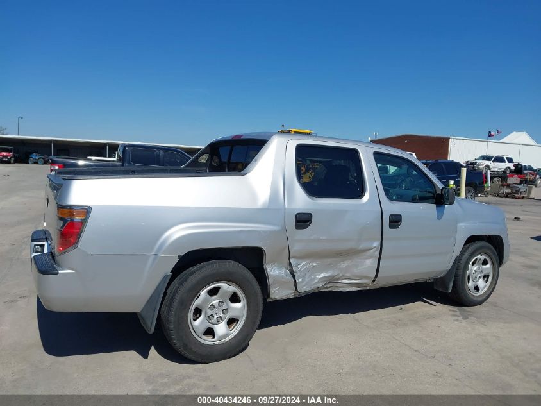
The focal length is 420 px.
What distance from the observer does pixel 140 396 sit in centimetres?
301

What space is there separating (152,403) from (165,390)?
0.59ft

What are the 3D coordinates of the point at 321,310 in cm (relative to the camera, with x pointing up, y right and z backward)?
(-122, 58, -483)

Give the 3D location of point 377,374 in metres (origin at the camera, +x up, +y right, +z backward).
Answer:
(-1.39, 0.86, -3.44)

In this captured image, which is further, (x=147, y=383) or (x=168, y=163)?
(x=168, y=163)

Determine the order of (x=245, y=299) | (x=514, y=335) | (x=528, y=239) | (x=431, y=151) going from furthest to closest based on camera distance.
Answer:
(x=431, y=151)
(x=528, y=239)
(x=514, y=335)
(x=245, y=299)

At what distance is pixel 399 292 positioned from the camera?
5.63 m

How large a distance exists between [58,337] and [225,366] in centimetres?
164

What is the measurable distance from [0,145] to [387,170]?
58.3m

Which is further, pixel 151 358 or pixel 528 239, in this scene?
pixel 528 239

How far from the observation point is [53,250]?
327 centimetres

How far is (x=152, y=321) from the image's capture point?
10.5ft

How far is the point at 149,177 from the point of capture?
313 centimetres

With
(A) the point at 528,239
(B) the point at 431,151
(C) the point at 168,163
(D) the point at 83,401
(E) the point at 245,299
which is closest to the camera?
(D) the point at 83,401

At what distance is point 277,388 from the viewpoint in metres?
3.18

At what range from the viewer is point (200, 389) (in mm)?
3120

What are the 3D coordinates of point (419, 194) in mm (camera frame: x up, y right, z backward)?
(97, 1609, -4581)

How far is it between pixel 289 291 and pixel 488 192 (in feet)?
80.5

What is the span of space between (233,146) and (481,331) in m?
3.25

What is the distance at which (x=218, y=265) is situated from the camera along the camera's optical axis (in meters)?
3.39

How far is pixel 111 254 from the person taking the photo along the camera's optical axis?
3038 millimetres

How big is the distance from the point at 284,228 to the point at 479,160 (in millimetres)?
35711

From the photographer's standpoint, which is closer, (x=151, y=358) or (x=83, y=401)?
(x=83, y=401)
